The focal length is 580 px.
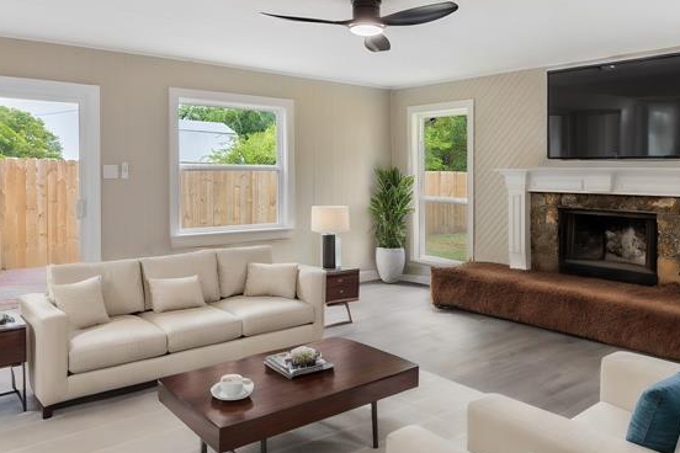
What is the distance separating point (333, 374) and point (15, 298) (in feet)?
11.0

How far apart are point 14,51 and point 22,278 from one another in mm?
1916

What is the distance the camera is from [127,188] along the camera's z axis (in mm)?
5693

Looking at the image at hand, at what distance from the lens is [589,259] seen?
5603mm

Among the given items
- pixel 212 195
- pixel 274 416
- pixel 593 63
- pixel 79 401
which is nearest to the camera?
pixel 274 416

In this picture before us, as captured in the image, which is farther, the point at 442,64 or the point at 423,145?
the point at 423,145

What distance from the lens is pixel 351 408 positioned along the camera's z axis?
116 inches

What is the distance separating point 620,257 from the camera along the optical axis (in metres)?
5.38

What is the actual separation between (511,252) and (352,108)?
8.83 feet

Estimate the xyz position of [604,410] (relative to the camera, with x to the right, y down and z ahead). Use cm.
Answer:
(116, 80, 247)

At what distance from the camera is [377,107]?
24.5ft

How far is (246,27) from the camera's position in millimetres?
4560

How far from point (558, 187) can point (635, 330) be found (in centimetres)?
167

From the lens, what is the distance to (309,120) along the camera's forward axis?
6.84 meters

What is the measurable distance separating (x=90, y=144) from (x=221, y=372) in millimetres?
3130

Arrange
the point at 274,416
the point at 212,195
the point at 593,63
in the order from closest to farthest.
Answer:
the point at 274,416 → the point at 593,63 → the point at 212,195

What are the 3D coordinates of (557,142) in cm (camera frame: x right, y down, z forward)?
(219, -85, 558)

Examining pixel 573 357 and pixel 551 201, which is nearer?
pixel 573 357

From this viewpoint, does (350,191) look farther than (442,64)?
Yes

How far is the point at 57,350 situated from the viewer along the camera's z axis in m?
3.61

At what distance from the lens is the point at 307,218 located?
6905 mm

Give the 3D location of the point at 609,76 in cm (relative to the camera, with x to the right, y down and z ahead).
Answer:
(252, -140, 511)

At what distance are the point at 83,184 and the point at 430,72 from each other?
12.0 feet
